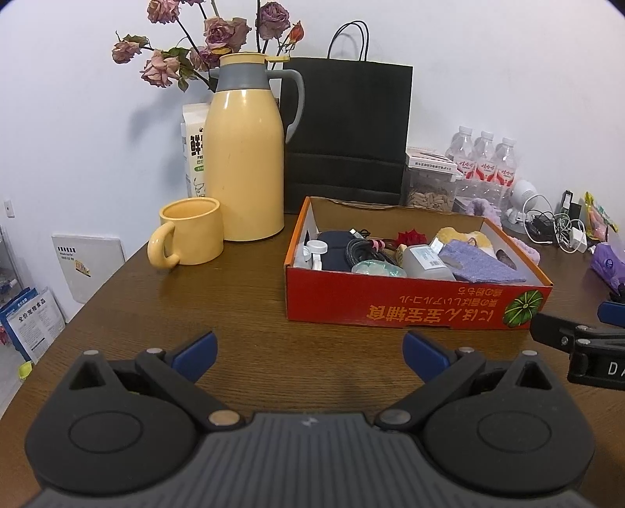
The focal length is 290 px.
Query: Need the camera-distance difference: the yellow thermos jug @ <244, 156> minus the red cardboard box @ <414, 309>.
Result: 12.2 centimeters
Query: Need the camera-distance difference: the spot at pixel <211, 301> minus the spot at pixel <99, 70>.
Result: -19.7 centimeters
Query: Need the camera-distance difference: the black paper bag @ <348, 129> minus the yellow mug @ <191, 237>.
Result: 13.2 centimeters
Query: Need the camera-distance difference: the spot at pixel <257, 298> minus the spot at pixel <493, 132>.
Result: -21.9 centimeters
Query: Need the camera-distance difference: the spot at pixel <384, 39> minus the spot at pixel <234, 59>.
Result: 14.2 centimeters
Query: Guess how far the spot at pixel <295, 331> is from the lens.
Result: 30.3 centimeters
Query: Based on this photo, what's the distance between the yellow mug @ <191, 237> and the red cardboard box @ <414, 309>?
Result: 30.5 centimeters
